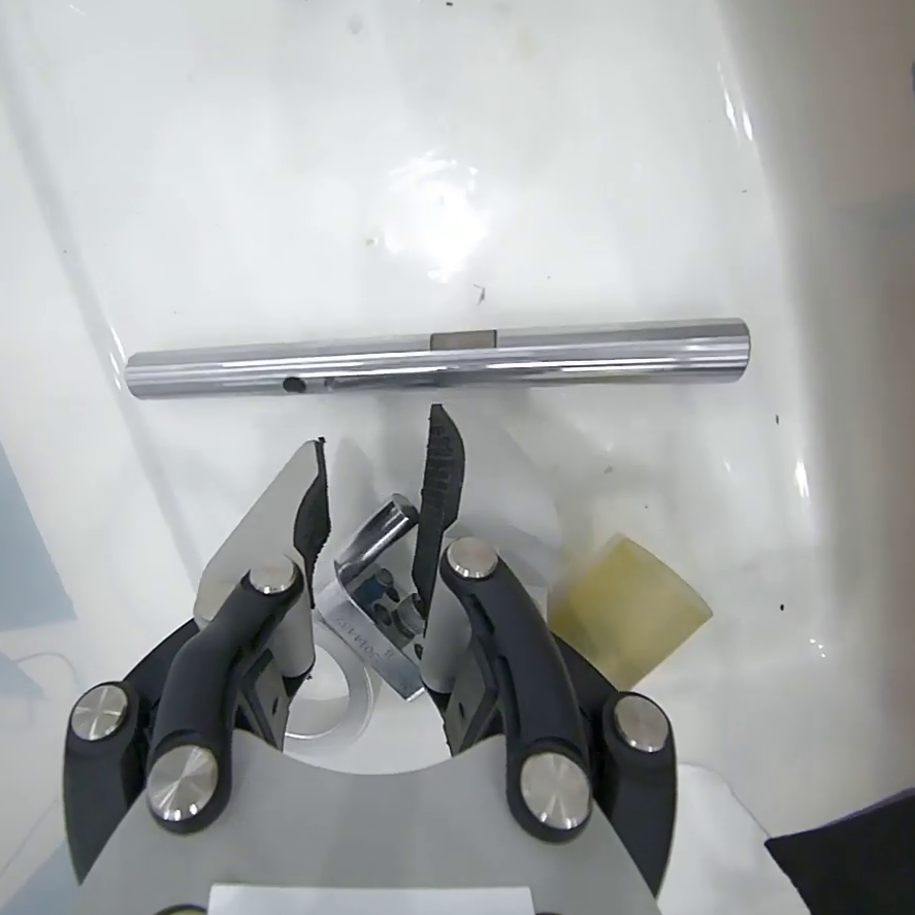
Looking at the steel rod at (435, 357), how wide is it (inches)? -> 0.6 in, roughly.
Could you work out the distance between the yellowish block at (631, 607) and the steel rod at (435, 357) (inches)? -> About 3.3 in.
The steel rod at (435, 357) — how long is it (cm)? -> It measures roughly 17.3 cm.
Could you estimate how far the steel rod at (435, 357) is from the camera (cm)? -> It's roughly 13.0 cm from the lens.
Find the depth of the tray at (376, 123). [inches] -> Approximately 5.0 in.
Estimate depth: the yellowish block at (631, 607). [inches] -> It's 5.1 in away.
